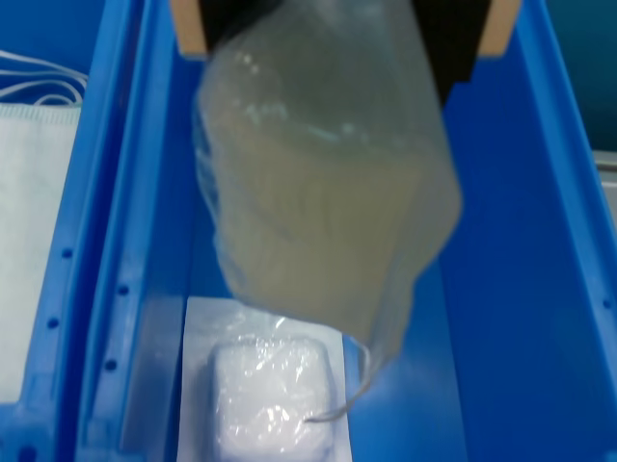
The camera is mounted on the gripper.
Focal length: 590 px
Measured from the camera, the white padded packet @ (270, 398) is 0.250 meters away.
Checking the blue bin @ (501, 289) against the spot at (456, 132), the farther from the camera turns out to be the spot at (456, 132).
The estimated depth of the spot at (490, 390) from the camera is 0.264 meters.
In the real scene, the white padded packet @ (270, 398) and the blue bin @ (501, 289) are separated by 0.109 meters, point to point.
The distance from the camera to the spot at (150, 427) comes out to 0.203 meters.
Taking depth into account, the spot at (432, 338) and the spot at (403, 377) are 0.029 meters apart.
The distance from the camera to the spot at (157, 331) comes out to 0.206 meters.
